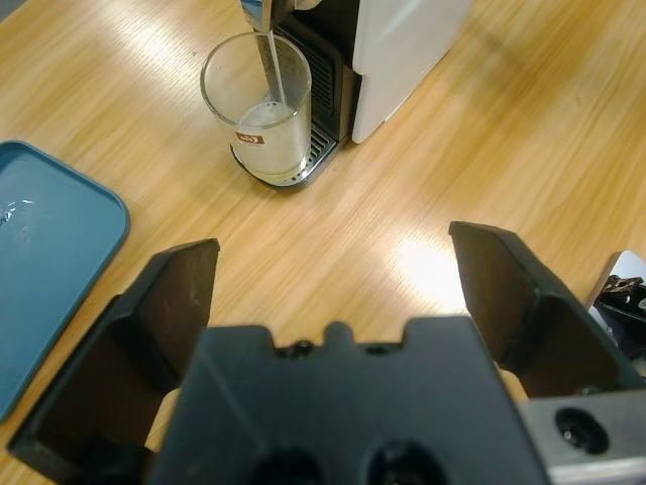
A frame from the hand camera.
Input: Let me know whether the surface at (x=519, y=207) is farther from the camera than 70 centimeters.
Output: no
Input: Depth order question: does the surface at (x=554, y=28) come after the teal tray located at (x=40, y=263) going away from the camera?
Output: yes
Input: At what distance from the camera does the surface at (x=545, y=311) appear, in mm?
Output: 74 millimeters from the camera.
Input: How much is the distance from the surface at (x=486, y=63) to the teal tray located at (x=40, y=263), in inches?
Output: Best guess: 19.5 inches.
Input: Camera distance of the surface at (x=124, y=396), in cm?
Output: Estimated at 7.3 centimeters.
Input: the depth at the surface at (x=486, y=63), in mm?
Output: About 333 millimeters from the camera.
